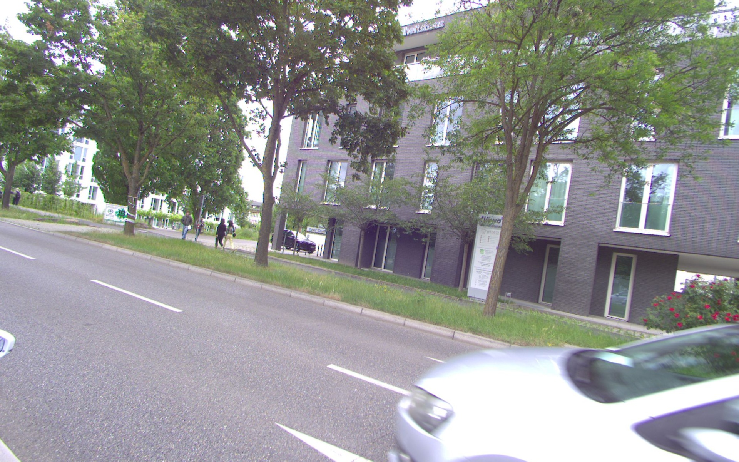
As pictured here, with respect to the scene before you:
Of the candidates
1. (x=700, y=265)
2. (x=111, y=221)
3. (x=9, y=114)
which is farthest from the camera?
(x=111, y=221)

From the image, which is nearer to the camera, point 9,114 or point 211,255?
point 211,255

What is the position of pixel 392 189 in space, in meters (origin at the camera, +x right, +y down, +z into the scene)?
(0.98, -2.31, 17.62)

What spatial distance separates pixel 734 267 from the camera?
53.2 ft

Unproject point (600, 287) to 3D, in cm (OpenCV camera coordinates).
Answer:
(976, 190, 1615)

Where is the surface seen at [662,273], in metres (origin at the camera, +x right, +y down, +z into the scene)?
(11.49, 1.24, 14.99)

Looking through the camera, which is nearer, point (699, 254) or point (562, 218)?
point (699, 254)

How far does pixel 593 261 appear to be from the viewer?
1518 centimetres

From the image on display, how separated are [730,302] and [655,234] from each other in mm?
9062

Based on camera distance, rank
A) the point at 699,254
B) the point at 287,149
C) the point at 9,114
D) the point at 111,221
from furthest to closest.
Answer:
1. the point at 111,221
2. the point at 287,149
3. the point at 9,114
4. the point at 699,254

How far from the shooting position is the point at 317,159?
24.8 m

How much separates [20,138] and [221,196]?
46.2 ft

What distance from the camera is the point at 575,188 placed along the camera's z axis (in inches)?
623

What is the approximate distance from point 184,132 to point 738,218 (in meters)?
21.2

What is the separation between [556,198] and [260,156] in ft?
40.9

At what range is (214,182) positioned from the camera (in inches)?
1398

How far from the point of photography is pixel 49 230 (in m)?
18.1

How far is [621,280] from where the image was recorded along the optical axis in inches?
630

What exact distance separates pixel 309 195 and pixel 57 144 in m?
19.7

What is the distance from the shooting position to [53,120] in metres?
18.0

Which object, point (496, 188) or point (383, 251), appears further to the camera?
point (383, 251)

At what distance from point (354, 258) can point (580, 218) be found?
38.6ft

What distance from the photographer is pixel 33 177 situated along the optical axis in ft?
176
